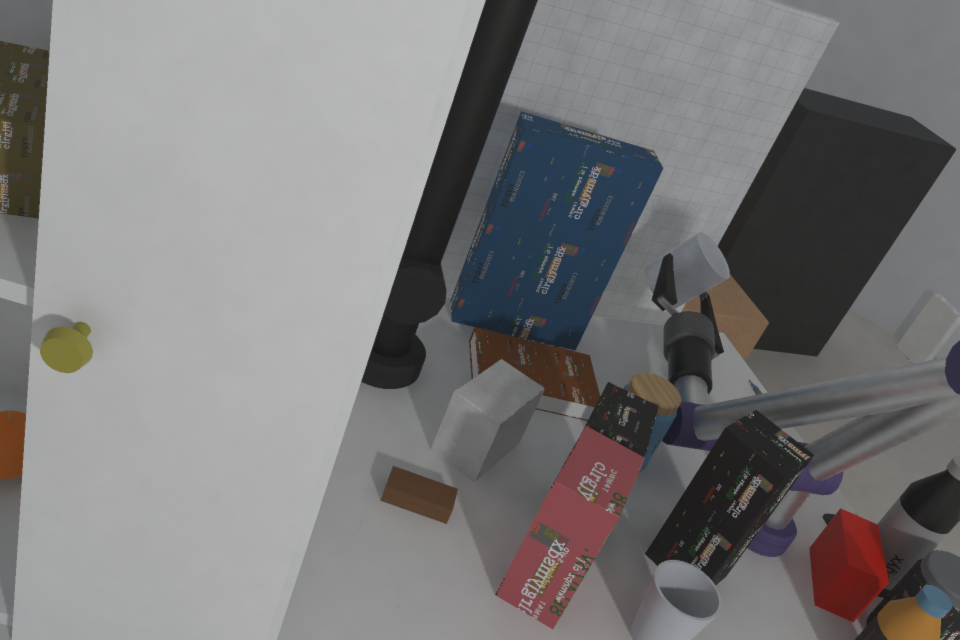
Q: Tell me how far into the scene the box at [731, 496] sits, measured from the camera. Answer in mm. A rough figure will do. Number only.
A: 908
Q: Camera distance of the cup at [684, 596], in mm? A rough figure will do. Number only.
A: 902
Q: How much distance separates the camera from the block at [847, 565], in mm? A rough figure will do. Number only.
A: 987
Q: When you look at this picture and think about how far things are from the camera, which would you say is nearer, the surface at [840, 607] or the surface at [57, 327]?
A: surface at [57, 327]
